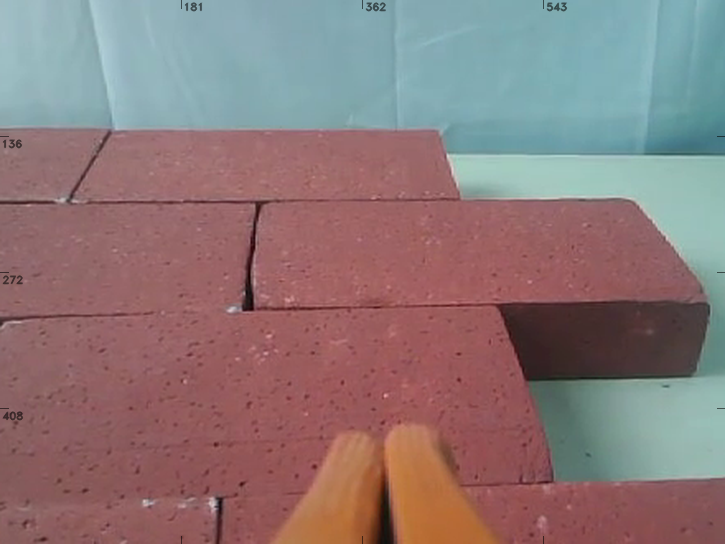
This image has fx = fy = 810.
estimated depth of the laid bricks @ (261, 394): 13.3 inches
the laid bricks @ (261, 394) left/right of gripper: left
